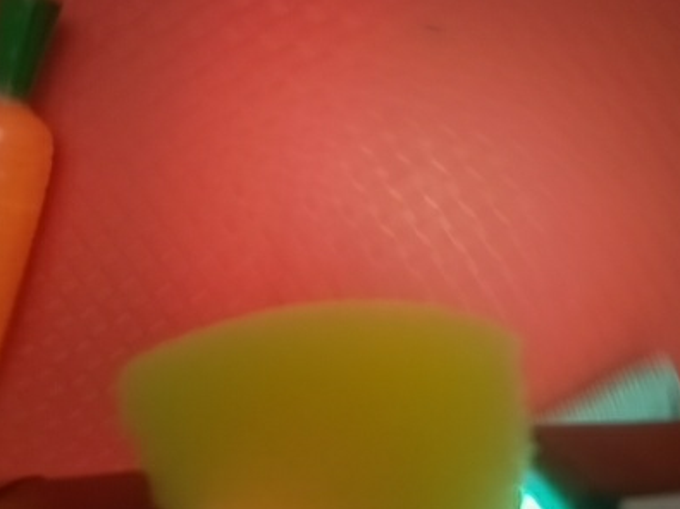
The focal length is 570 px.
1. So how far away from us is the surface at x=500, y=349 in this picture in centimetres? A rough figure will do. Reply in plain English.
Measured from the camera, the surface at x=500, y=349 is 18 centimetres away.
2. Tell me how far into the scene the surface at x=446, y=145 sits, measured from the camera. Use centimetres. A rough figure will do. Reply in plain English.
Along the camera's viewing axis, the surface at x=446, y=145 is 18 centimetres out.
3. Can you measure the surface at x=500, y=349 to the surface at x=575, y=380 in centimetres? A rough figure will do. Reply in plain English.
The estimated distance from the surface at x=575, y=380 to the surface at x=500, y=349 is 3 centimetres.
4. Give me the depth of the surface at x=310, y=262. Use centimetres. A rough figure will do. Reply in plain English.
The surface at x=310, y=262 lies at roughly 18 centimetres from the camera.
